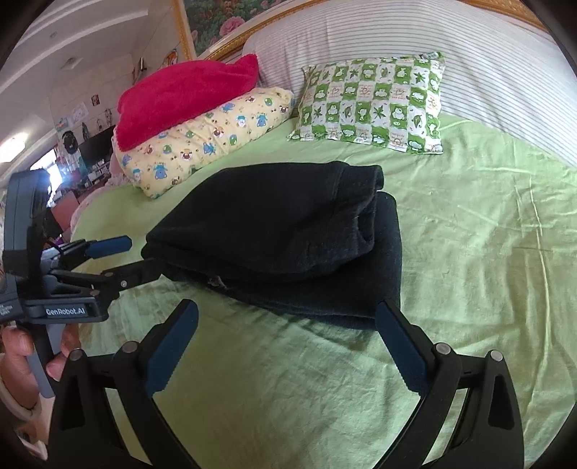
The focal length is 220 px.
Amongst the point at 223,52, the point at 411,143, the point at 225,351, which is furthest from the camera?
the point at 223,52

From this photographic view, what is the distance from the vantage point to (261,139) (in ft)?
1.82

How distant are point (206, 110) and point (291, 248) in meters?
0.53

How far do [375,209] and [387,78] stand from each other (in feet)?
1.15

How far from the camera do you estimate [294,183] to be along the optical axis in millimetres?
184

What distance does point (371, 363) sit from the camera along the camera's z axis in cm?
12.8

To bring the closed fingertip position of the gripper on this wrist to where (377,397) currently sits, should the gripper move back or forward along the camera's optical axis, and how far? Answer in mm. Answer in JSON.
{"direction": "back", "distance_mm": 21}

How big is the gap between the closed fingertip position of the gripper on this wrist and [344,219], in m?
0.06

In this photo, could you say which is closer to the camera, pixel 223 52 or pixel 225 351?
pixel 225 351

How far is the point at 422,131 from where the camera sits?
310 millimetres

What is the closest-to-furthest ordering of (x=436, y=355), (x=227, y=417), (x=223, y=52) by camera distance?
1. (x=436, y=355)
2. (x=227, y=417)
3. (x=223, y=52)

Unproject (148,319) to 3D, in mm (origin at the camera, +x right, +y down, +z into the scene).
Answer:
(-144, 85, 188)

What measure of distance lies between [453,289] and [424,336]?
0.373ft

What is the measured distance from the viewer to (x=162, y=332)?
0.249 feet

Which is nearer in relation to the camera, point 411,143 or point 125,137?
point 411,143

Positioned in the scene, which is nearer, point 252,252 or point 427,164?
point 252,252

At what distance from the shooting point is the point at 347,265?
5.65 inches

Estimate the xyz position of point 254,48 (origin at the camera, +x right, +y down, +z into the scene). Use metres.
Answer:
(-0.100, -0.602, 0.509)

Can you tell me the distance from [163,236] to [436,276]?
0.26 metres

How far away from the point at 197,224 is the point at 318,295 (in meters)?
0.12

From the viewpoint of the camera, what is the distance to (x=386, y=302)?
103 mm

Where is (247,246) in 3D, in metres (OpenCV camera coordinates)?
(-0.029, 0.006, 0.160)

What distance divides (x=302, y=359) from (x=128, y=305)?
0.682ft

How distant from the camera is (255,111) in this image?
52.2 cm

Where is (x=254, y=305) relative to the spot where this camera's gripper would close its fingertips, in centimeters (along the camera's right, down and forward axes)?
(-2.8, 2.1, 5.5)

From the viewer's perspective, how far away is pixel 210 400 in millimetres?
123

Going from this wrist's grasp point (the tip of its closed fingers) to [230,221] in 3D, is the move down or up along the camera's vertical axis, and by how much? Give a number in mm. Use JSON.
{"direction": "up", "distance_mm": 50}
